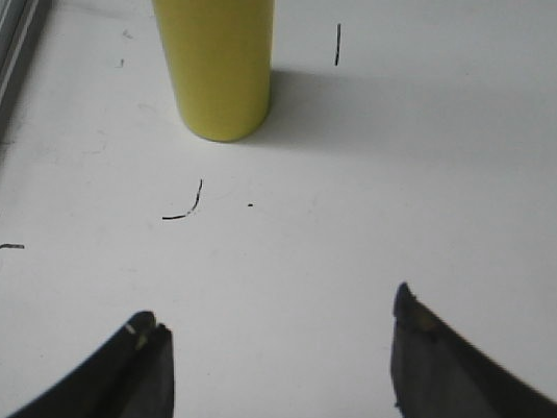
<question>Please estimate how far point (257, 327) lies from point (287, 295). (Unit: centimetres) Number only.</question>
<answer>2.6</answer>
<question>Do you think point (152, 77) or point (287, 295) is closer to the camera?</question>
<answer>point (287, 295)</answer>
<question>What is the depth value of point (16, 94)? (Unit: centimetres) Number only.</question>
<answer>35.2</answer>
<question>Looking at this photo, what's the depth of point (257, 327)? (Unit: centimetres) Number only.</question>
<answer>30.3</answer>
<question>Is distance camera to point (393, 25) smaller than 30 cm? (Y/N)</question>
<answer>N</answer>
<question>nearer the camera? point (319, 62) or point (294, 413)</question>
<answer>point (294, 413)</answer>
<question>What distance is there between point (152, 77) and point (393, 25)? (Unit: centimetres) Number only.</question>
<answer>18.6</answer>
